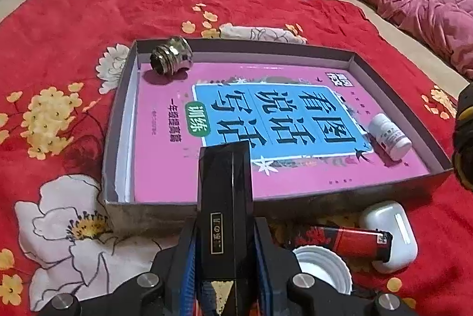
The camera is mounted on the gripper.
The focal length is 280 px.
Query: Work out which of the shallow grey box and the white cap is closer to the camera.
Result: white cap
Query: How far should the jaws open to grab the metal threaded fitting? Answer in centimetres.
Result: 4.6
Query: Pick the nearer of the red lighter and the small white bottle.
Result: red lighter
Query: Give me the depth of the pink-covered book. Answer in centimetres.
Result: 22.1
